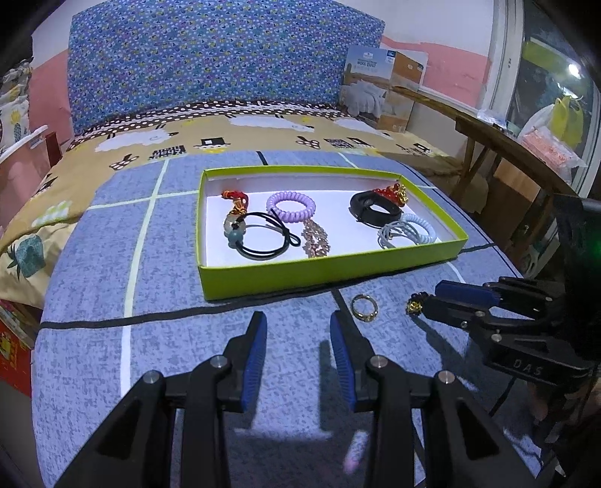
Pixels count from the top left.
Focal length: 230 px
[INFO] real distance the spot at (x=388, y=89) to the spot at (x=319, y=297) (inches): 51.4
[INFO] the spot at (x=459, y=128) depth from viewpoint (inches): 16.5
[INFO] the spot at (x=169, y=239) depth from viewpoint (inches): 7.5
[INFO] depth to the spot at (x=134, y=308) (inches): 5.3
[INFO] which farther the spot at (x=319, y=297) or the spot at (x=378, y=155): spot at (x=378, y=155)
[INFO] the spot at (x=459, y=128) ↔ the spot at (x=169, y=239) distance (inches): 26.2
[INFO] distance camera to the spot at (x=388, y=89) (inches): 36.8
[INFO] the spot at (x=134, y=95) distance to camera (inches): 29.8
